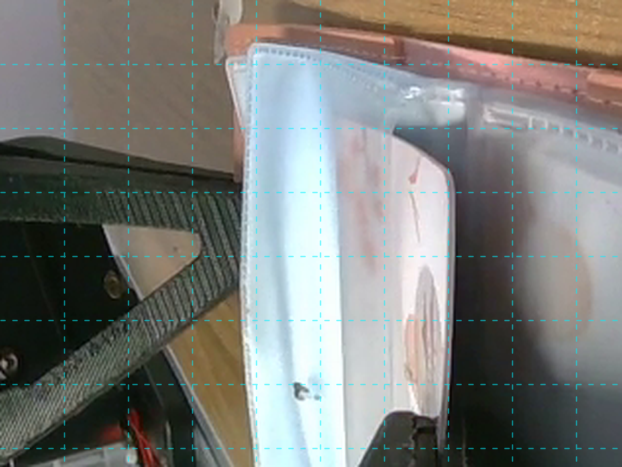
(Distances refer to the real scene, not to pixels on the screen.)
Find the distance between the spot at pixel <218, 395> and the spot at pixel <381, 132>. 7.1 inches
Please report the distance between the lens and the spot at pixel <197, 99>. 9.4 inches
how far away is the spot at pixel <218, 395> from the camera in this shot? 10.8 inches
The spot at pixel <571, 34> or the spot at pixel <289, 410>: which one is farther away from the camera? the spot at pixel <289, 410>
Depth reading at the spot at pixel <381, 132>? 4.4 inches
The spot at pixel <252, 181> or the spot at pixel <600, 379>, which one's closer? the spot at pixel <600, 379>
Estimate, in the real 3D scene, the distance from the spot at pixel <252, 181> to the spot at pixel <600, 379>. 3.3 inches
